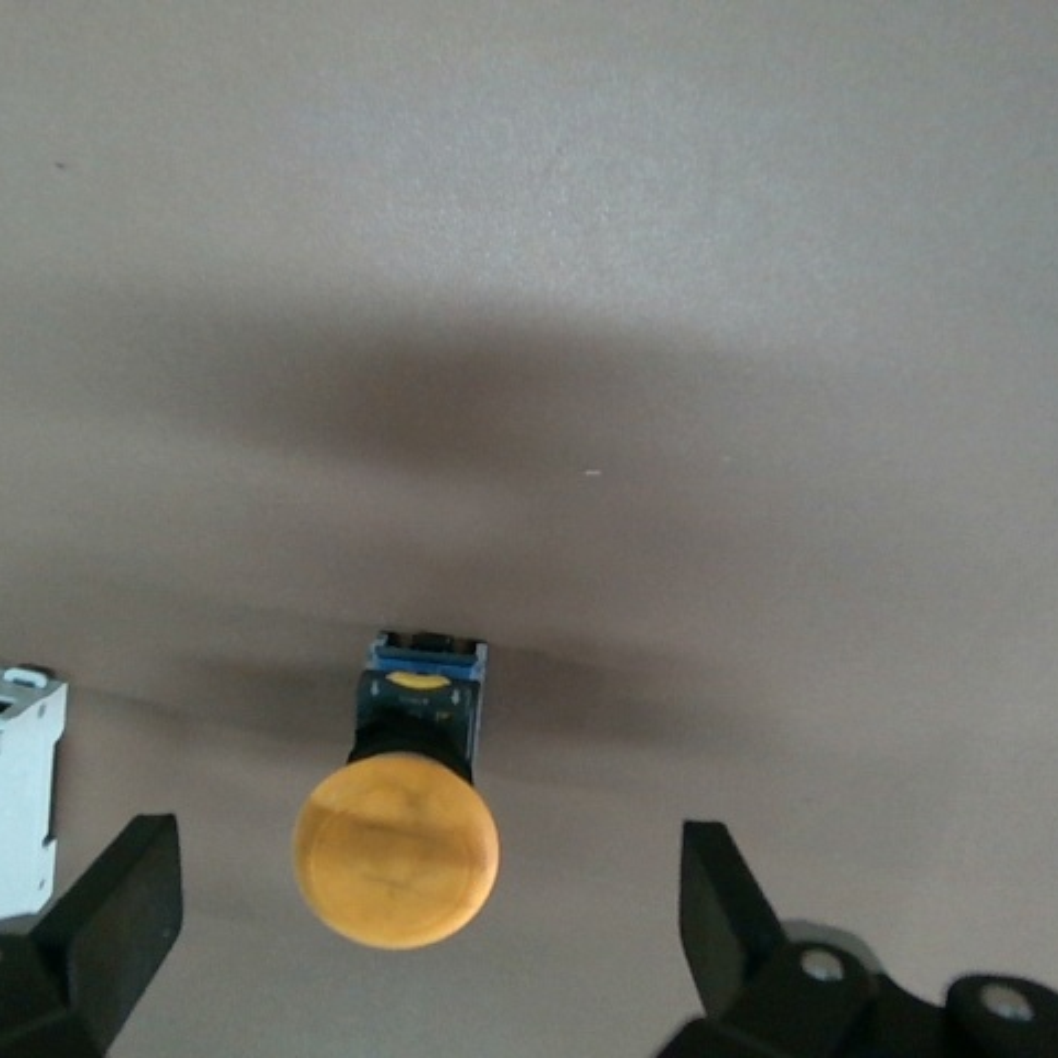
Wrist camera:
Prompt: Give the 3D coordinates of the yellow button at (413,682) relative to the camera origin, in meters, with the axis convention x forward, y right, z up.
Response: (0.195, -0.019, -0.034)

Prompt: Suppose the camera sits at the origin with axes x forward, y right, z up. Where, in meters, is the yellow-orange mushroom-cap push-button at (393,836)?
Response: (0.156, -0.019, -0.056)

